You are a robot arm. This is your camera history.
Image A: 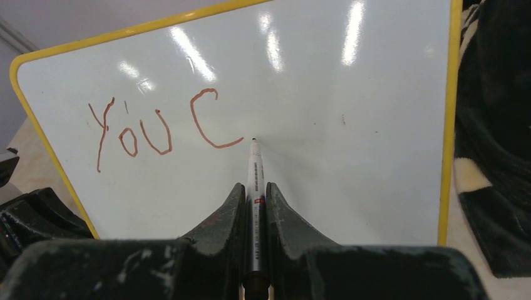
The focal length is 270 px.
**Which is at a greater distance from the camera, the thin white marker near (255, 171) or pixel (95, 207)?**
pixel (95, 207)

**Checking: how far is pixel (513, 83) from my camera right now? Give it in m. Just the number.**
0.269

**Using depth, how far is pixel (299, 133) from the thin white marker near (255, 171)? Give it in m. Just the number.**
0.071

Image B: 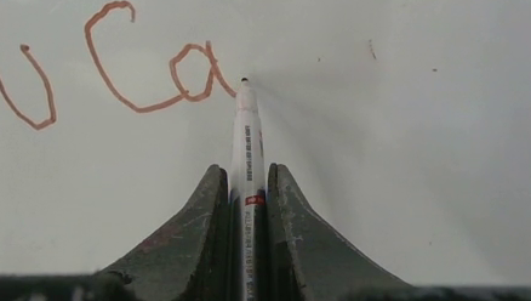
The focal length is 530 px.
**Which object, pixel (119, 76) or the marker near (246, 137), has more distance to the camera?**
pixel (119, 76)

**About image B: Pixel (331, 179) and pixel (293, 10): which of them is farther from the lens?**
pixel (331, 179)

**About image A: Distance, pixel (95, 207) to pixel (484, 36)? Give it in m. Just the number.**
0.480

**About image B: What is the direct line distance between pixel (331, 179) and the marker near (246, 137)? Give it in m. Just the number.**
0.094

